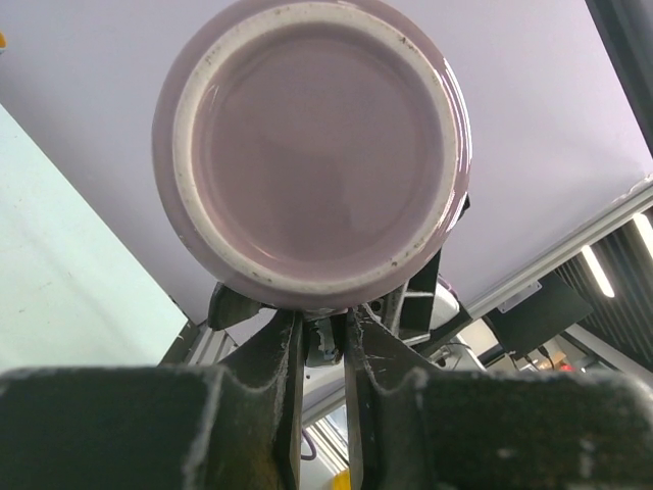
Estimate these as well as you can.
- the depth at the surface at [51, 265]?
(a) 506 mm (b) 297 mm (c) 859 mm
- (a) 506 mm
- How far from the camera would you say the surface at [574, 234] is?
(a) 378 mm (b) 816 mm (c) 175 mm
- (b) 816 mm
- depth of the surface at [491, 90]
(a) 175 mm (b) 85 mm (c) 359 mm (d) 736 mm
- (d) 736 mm
